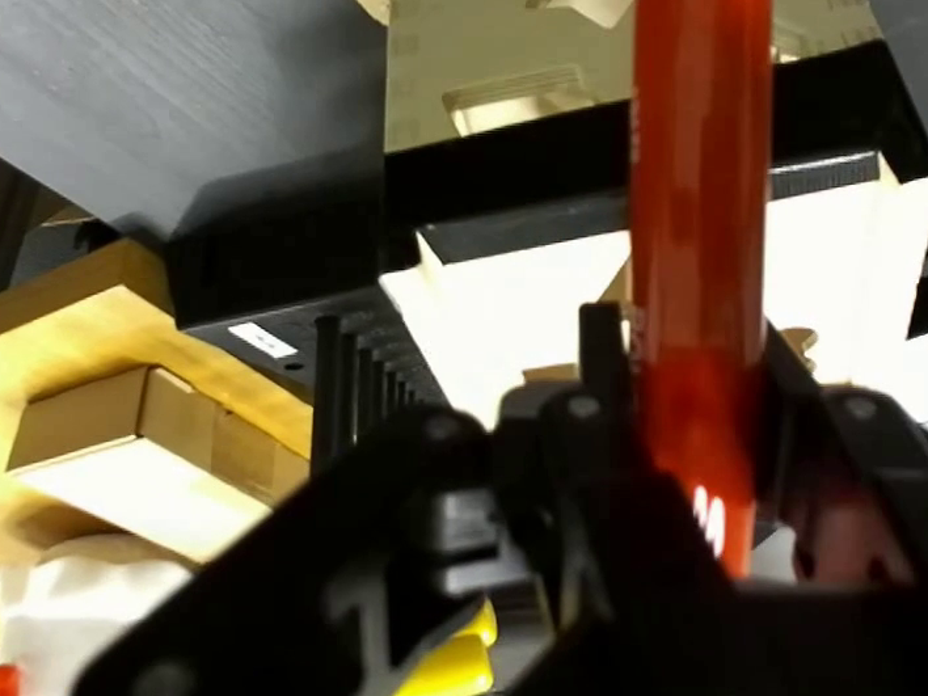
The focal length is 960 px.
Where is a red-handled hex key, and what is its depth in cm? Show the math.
Location: (700, 177)
Edges: (632, 258), (762, 263)
Size in the image = sqrt((762 - 632)^2 + (263 - 258)^2) = 130 px
Real size ≈ 1.9 cm
Depth = focal length * real size / size in the image = 960 * 1.9 / 130 = 14.0 cm
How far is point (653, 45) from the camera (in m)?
0.138
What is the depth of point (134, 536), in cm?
66.6
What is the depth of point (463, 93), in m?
0.285
